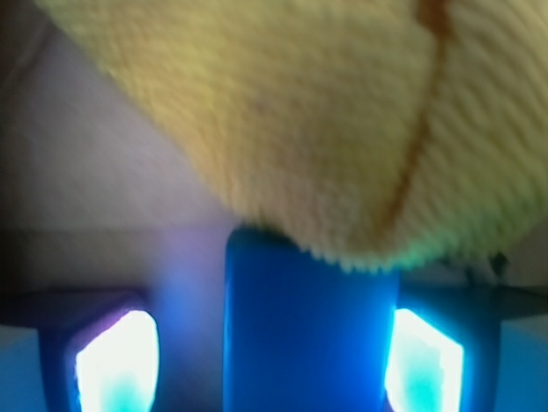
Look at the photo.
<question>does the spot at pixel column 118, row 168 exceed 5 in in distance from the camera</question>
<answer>no</answer>
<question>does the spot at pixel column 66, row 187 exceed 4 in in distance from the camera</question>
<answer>no</answer>
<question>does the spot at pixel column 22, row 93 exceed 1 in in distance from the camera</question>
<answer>yes</answer>
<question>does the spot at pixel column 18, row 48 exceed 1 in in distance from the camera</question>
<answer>yes</answer>
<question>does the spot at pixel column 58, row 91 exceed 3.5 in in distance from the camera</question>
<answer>no</answer>
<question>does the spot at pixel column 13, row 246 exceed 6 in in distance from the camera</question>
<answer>no</answer>
